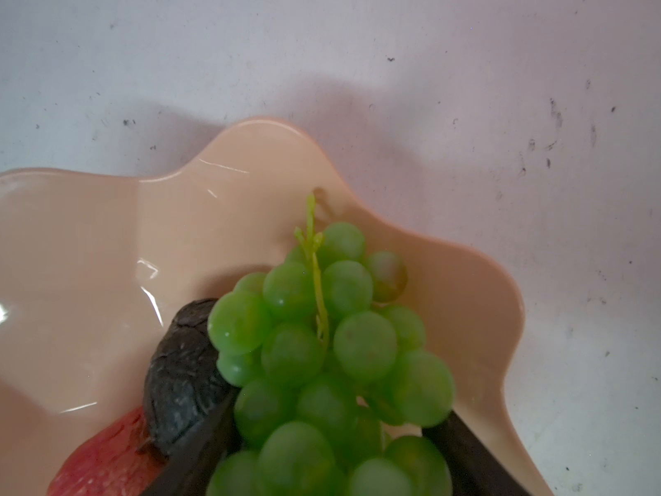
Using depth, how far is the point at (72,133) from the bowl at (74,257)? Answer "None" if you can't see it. ~9.4 centimetres
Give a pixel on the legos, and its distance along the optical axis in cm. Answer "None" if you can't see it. None
